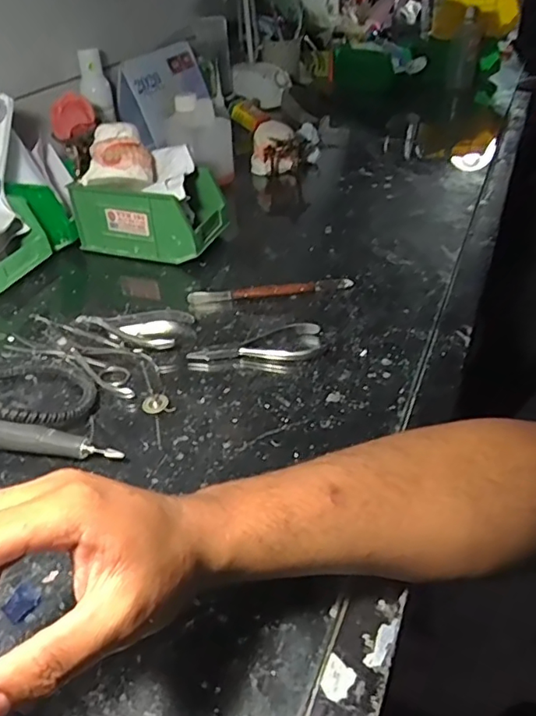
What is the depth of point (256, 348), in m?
0.520
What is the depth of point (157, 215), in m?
0.662
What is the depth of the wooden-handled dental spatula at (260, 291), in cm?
59.7
